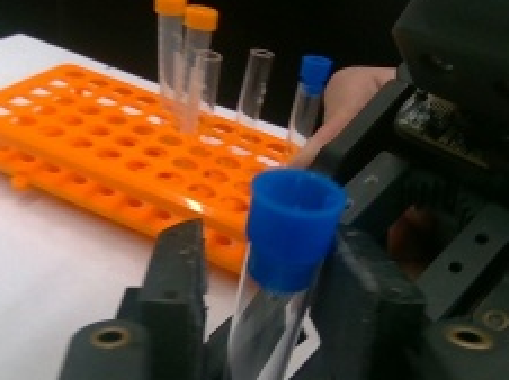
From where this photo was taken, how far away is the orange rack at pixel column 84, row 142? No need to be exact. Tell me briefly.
The orange rack at pixel column 84, row 142 lies at roughly 13in from the camera.
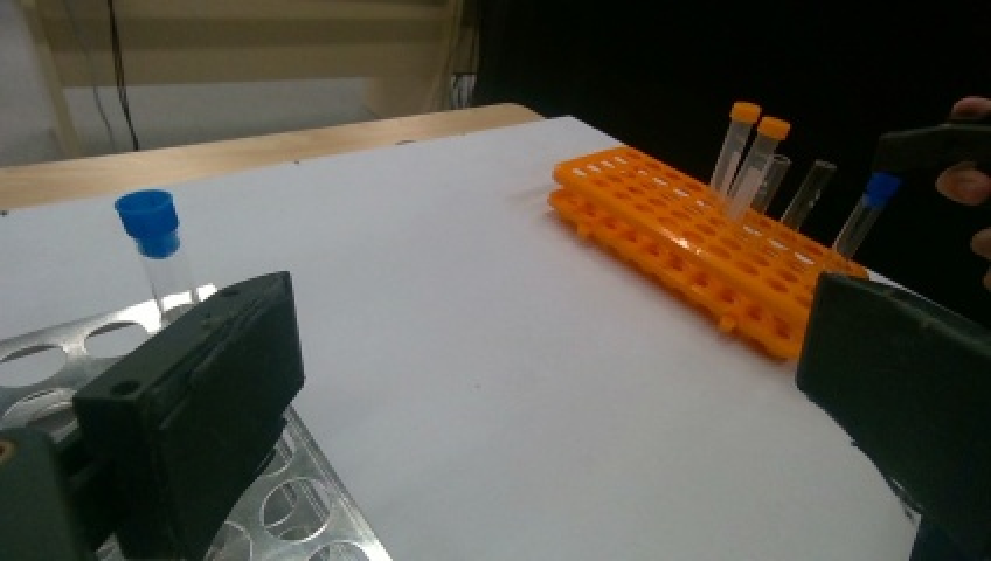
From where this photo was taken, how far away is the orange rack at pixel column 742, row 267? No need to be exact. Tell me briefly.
The orange rack at pixel column 742, row 267 lies at roughly 15in from the camera.
